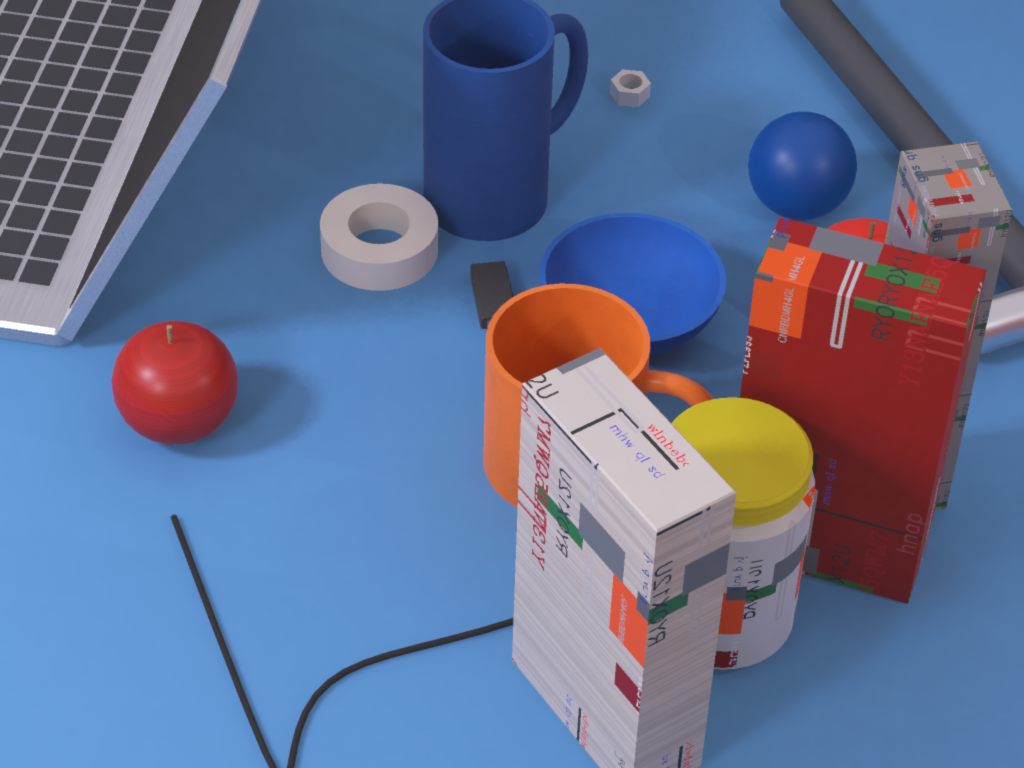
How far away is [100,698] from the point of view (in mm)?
1122

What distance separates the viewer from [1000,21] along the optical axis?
147.0cm

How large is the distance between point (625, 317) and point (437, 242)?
16.5 centimetres

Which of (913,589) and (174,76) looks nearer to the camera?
(913,589)

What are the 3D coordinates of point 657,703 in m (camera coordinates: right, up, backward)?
(0.060, -0.131, -1.045)

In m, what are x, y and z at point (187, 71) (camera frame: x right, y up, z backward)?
(-0.162, 0.156, -1.272)

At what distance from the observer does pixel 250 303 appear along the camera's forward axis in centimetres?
129.6

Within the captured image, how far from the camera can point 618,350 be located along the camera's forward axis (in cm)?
120.6

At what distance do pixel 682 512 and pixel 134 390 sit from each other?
1.098 ft

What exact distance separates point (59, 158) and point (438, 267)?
0.699 feet

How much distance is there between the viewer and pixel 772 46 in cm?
144.9

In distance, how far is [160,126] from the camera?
1.266 m

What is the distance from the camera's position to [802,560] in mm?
1114

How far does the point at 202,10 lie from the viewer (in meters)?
1.386

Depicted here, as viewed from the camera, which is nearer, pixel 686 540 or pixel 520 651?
pixel 686 540

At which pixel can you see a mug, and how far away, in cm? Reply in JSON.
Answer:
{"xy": [493, 112], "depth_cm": 126.9}

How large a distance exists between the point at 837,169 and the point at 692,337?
0.128m

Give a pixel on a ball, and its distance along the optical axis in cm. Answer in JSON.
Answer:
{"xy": [802, 165], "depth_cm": 130.8}

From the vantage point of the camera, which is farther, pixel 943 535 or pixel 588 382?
pixel 943 535
